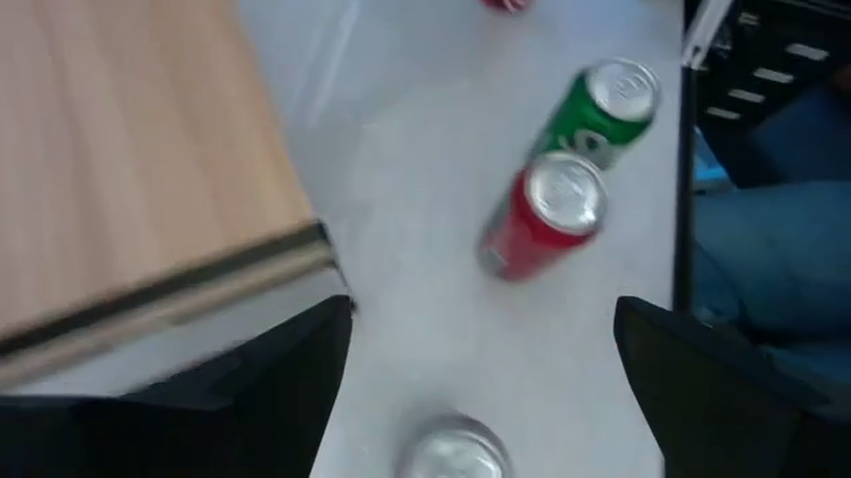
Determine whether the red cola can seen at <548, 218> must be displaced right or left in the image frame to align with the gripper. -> left
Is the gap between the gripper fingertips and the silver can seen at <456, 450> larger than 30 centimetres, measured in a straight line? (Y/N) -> N
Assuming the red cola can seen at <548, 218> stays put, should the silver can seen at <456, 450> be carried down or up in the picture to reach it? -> up
